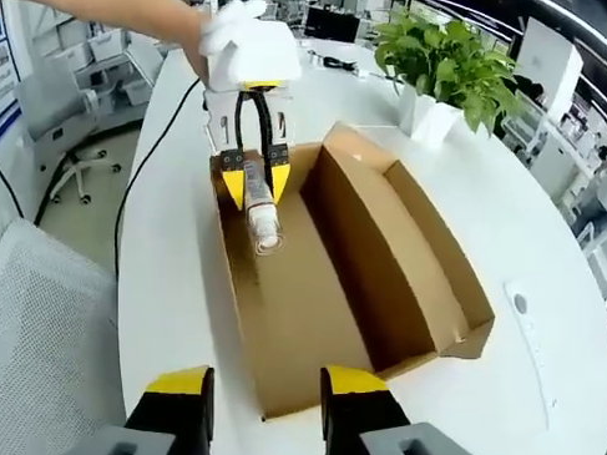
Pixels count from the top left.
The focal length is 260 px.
Please check if the bottle's width goes beyond 5 cm.
[A] Yes [B] No
B
How far do you reckon the bottle seen at (258, 201) is from the box seen at (372, 288)?
[A] 24.5 cm [B] 15.6 cm
B
